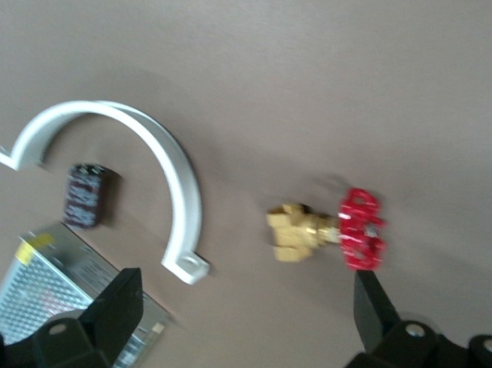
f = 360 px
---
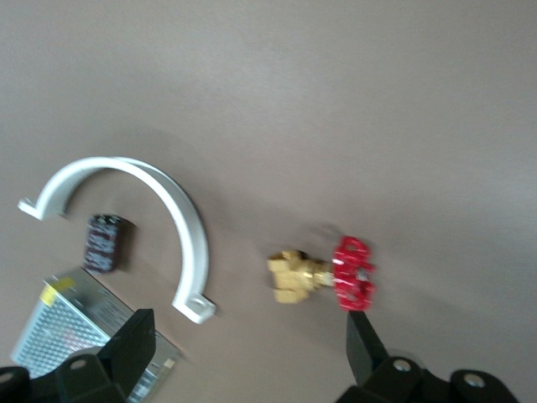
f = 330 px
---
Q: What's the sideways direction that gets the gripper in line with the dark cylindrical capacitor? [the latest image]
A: left
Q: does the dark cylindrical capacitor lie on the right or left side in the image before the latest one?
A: left
